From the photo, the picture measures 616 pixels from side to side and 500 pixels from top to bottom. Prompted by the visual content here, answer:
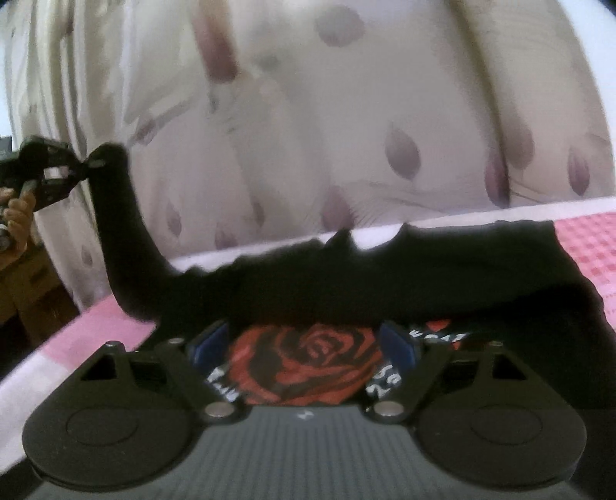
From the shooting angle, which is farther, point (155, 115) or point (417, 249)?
point (155, 115)

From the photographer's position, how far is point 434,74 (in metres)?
0.34

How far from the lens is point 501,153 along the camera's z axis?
0.34 metres

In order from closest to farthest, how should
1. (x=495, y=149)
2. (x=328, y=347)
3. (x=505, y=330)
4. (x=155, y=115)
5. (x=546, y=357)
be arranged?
1. (x=546, y=357)
2. (x=505, y=330)
3. (x=328, y=347)
4. (x=495, y=149)
5. (x=155, y=115)

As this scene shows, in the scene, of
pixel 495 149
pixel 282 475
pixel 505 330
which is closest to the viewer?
pixel 282 475

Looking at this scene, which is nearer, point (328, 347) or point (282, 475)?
point (282, 475)

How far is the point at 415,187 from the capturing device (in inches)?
16.98

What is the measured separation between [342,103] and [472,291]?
13.46 inches

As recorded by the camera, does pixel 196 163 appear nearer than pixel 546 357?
No

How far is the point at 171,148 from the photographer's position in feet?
1.73

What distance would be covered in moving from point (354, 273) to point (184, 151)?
0.44 m

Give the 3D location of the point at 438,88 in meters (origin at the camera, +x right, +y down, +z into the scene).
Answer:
(0.196, -0.263, 0.345)

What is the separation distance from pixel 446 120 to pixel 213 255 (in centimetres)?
51.4

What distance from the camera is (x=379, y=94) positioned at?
0.38m

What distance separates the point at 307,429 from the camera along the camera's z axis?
5.1 centimetres

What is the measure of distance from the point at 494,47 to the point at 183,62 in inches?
21.31

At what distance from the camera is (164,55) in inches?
16.68

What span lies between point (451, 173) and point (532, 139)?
0.15m

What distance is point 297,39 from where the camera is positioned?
0.36 metres

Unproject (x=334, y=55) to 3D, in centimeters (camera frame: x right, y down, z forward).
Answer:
(3.9, -32.2, 36.4)

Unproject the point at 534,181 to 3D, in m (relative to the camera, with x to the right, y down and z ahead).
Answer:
(0.353, -0.125, 0.334)

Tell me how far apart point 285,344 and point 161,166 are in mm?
524

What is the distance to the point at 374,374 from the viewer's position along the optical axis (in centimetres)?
18.1
